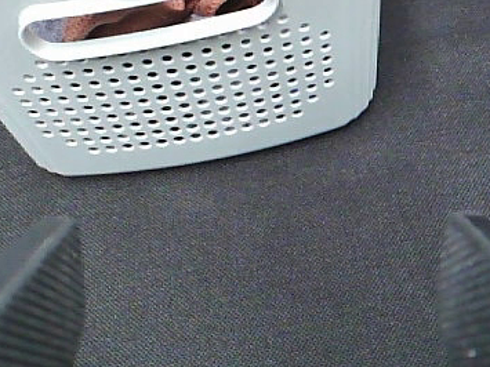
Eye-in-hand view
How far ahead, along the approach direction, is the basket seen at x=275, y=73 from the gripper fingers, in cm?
25.1 centimeters
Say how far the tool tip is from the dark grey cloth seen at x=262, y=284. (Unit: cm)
27.2 centimeters
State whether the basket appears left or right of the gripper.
right
